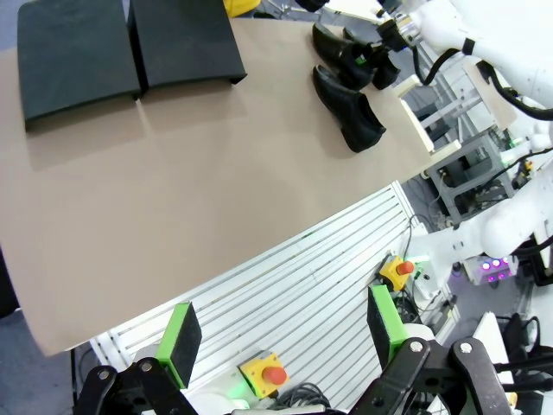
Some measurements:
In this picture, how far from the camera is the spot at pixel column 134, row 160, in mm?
502 mm
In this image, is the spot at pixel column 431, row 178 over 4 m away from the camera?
no
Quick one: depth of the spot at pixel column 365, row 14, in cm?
121.3 cm
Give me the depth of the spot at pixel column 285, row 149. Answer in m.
0.680 m
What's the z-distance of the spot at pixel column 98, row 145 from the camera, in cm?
47.5 cm
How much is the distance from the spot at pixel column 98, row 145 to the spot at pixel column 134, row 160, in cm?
7.1 cm
